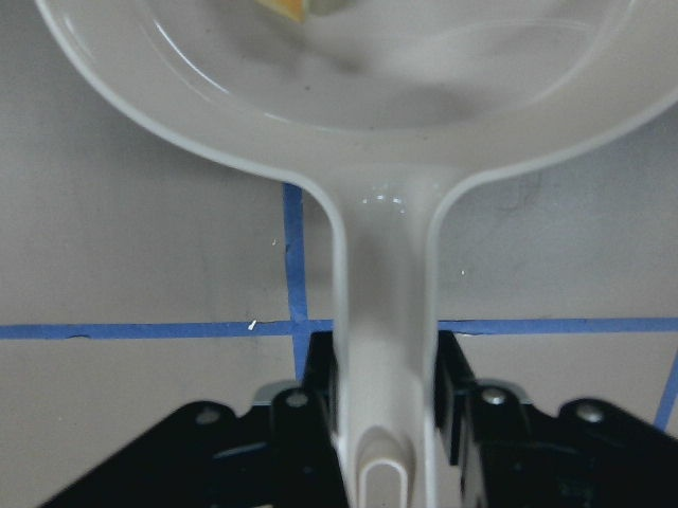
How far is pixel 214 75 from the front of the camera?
197 millimetres

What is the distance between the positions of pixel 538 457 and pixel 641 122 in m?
0.105

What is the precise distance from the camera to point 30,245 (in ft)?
0.855

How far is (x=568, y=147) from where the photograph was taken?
0.145 m

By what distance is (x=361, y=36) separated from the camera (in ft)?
0.639

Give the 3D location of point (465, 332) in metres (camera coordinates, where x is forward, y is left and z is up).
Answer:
(0.290, -0.069, -0.048)

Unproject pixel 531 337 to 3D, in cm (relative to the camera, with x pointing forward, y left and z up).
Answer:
(29.2, -10.8, -5.0)

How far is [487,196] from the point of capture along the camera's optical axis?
10.22 inches

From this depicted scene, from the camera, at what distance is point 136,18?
0.180m

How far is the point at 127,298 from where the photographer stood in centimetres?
27.4

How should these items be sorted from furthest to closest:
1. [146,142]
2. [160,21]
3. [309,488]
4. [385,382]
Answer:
1. [146,142]
2. [160,21]
3. [385,382]
4. [309,488]

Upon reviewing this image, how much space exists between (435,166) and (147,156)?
0.157 metres

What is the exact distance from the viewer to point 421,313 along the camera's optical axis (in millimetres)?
151

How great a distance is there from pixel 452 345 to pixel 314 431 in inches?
2.29

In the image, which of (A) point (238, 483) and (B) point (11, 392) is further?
(B) point (11, 392)

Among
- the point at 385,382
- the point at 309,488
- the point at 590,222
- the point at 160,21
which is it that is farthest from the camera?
the point at 590,222

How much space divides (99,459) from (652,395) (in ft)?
1.161

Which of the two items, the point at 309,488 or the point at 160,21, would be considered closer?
the point at 309,488

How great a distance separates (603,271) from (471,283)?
0.243 ft

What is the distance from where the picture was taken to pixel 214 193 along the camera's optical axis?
25.4cm

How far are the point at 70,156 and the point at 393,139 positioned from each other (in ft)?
0.538

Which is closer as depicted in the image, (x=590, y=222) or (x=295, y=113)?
(x=295, y=113)

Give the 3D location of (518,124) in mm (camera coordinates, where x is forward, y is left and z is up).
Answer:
(180, -62, 46)
